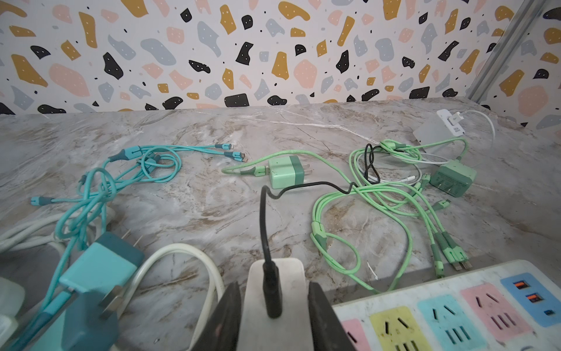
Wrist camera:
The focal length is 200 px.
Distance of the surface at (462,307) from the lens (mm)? 156 millimeters.
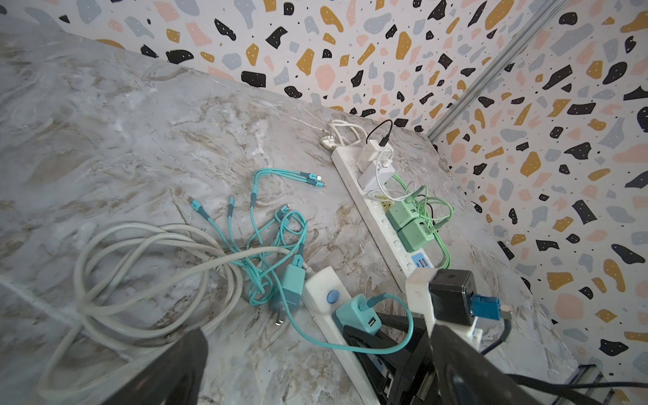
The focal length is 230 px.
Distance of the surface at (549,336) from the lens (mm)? 512 millimeters.
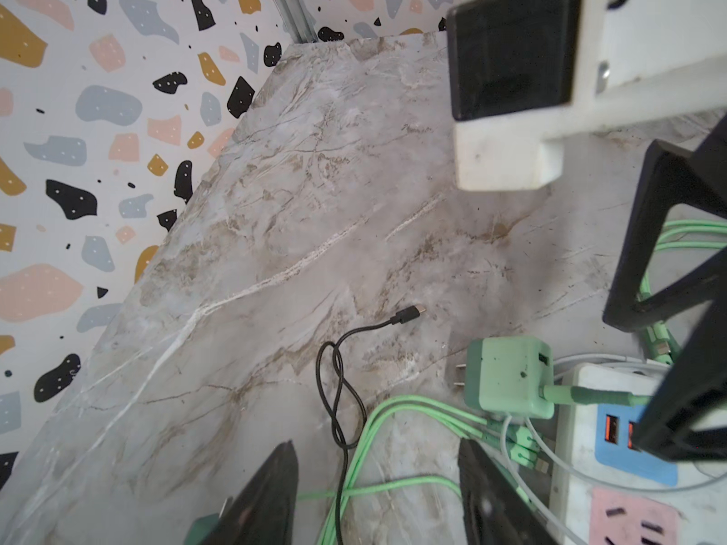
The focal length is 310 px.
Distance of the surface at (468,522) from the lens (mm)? 81 millimeters.
